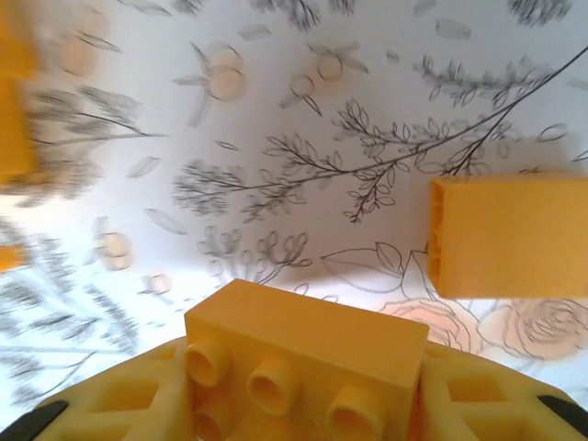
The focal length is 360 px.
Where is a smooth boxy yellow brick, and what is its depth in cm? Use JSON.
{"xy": [287, 367], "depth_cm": 6.7}
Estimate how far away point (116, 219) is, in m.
0.119
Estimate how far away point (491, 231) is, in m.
0.092
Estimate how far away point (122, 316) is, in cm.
12.9
